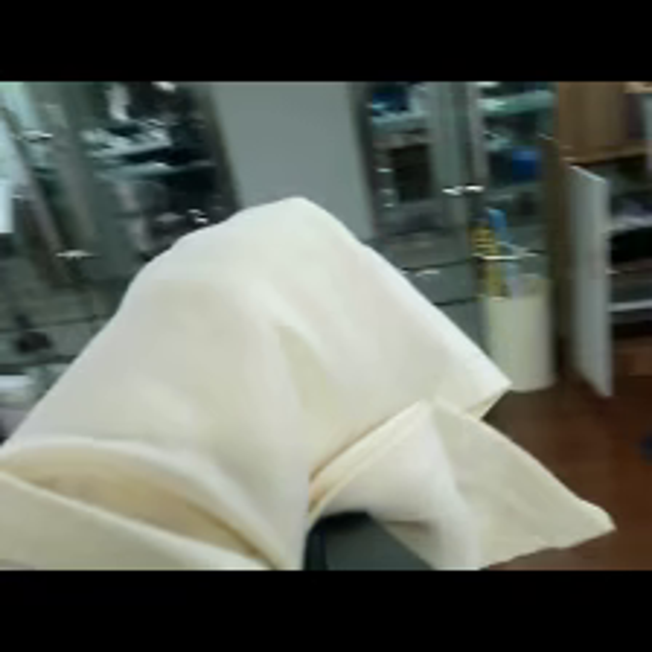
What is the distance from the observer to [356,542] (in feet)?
0.471
